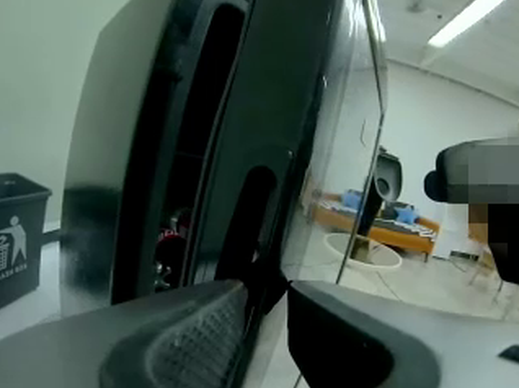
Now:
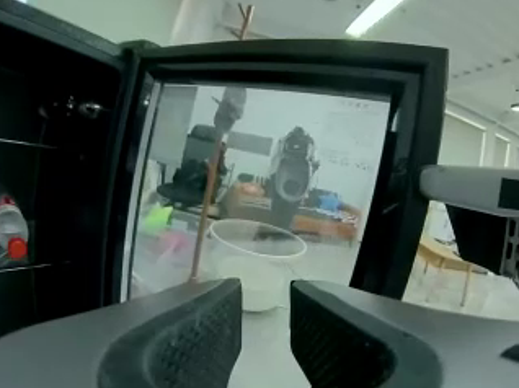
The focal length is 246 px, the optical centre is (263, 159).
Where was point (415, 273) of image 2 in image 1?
[488, 291]
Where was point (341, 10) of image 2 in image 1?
[425, 21]
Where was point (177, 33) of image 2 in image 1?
hidden
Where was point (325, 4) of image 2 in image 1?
[411, 16]
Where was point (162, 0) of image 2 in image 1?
hidden
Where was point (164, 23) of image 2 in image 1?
hidden
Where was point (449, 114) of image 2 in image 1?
out of view
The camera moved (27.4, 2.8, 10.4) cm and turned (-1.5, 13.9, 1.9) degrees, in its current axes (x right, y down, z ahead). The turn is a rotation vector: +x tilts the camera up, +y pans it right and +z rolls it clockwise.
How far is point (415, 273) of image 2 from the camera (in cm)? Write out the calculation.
In image 1: (488, 291)
Lens distortion: too large to triangulate
Depth by eye ≈ 252.8 cm
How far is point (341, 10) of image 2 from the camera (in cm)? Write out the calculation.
In image 1: (425, 21)
Lens distortion: too large to triangulate
Depth by eye ≈ 270.7 cm
